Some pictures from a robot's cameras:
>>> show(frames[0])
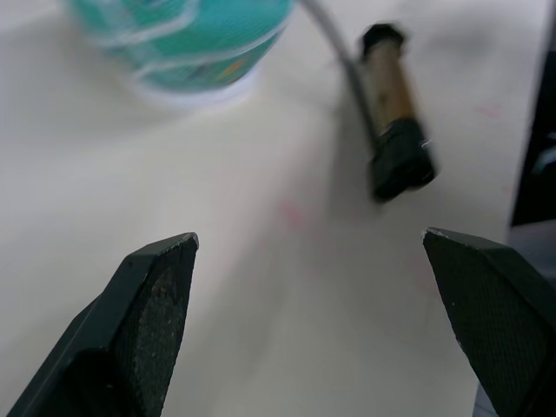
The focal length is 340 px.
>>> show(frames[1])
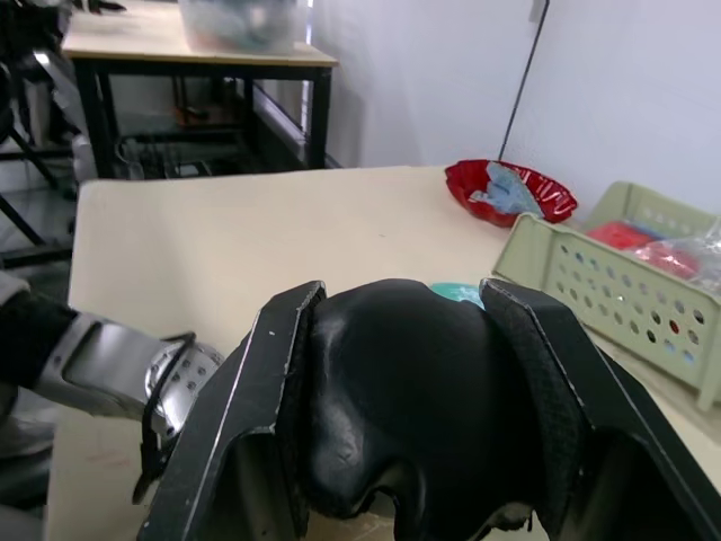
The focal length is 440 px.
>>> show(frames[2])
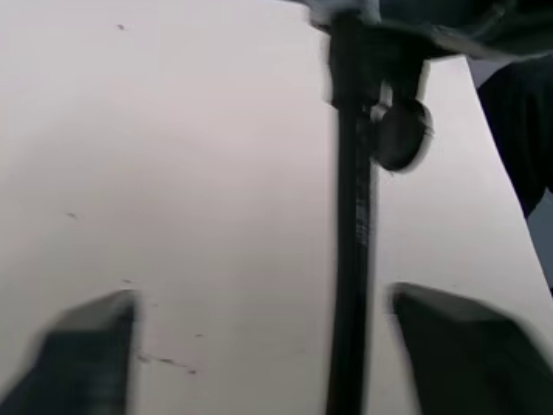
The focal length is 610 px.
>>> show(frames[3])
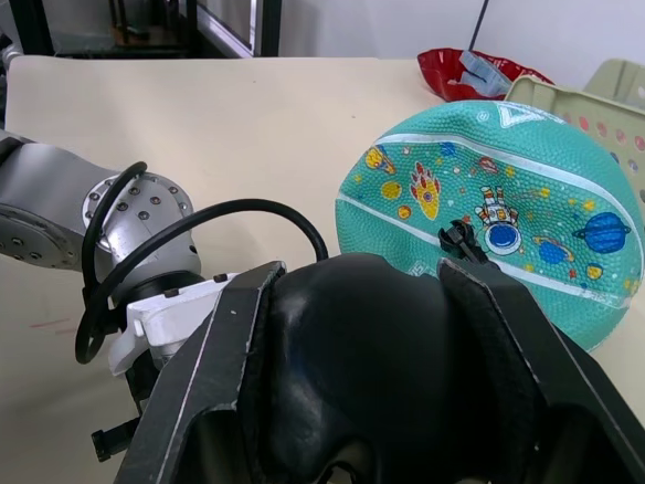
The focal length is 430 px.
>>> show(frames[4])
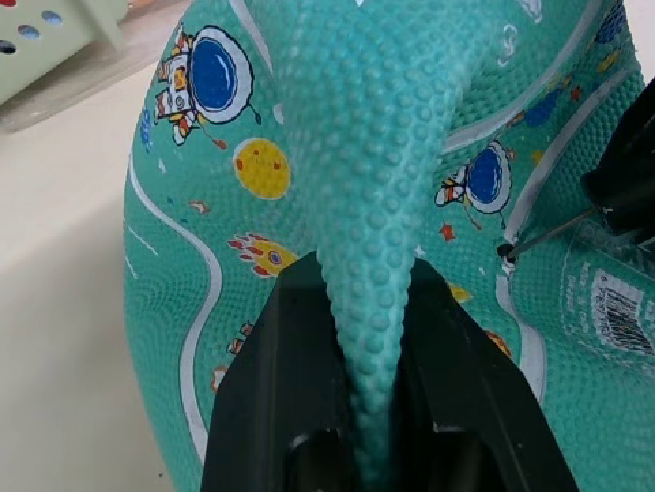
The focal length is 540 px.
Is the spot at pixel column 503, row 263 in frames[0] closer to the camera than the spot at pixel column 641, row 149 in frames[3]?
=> yes
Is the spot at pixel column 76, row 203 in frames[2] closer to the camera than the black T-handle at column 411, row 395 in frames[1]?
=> no
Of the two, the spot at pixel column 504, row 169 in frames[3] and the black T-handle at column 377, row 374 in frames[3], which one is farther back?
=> spot at pixel column 504, row 169 in frames[3]
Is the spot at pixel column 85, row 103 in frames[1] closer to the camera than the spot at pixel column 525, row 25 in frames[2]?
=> no
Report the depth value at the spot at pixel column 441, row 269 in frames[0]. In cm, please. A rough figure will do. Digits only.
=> 9
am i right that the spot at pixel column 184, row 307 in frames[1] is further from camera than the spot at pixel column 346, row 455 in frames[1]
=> yes
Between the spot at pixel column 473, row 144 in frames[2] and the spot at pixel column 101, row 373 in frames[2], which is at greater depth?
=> spot at pixel column 473, row 144 in frames[2]
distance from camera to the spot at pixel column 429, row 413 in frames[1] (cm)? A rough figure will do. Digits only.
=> 7
